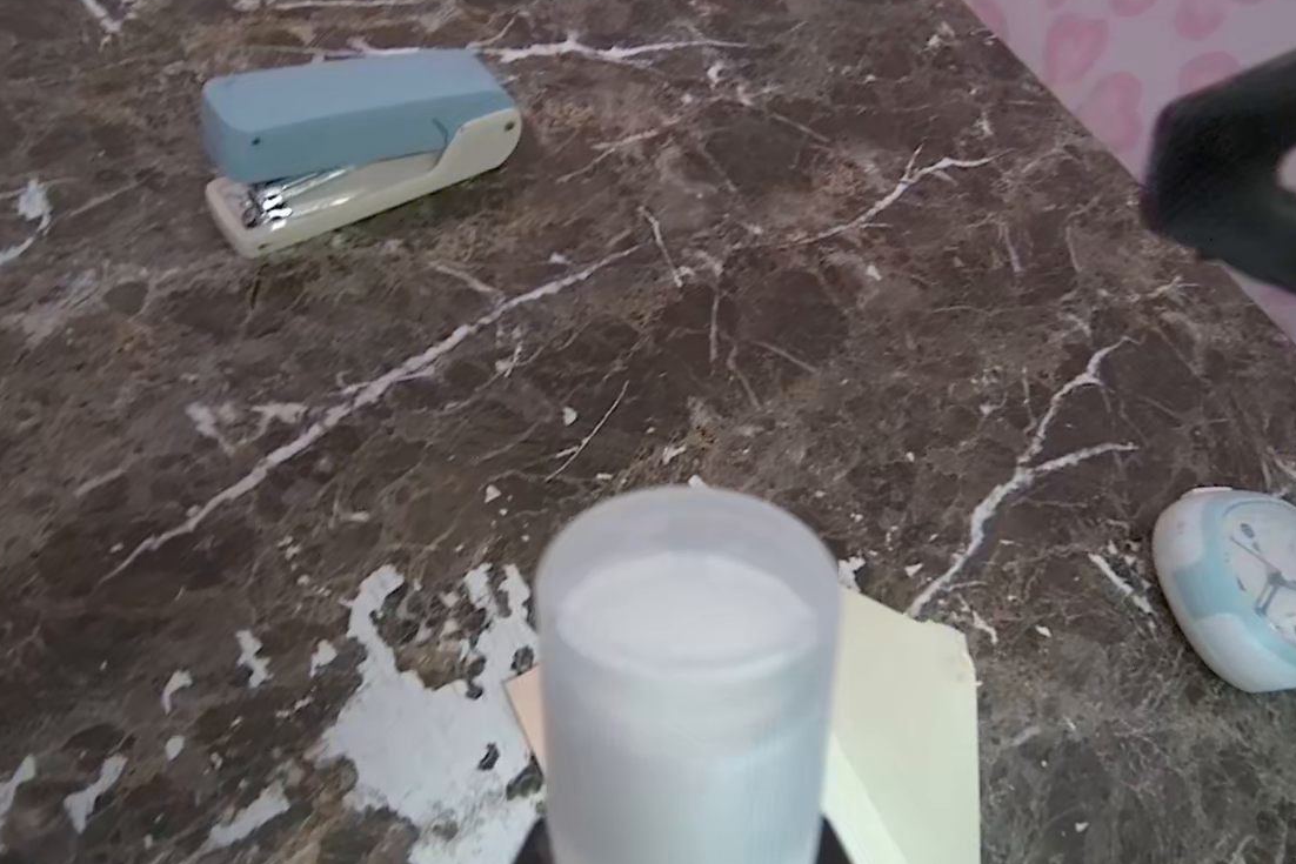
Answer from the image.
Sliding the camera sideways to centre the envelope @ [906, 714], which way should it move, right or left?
right
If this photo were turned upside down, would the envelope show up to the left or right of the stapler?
left
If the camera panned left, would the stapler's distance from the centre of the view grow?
no
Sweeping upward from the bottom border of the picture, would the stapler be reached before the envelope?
no
